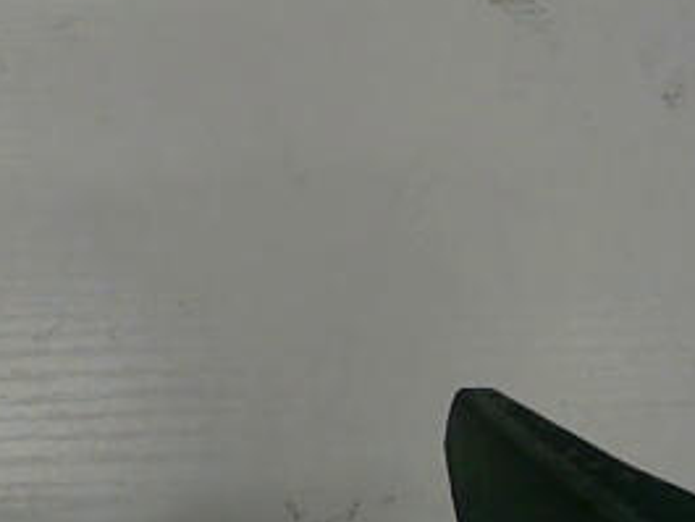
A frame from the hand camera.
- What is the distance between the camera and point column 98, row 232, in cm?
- about 25.5 cm
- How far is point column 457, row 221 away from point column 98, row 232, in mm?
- about 100 mm
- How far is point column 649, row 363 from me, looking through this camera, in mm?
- about 302 mm
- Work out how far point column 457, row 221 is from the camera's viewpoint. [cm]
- about 29.1 cm
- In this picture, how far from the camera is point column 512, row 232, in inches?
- about 11.7 in
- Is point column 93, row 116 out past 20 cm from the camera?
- yes
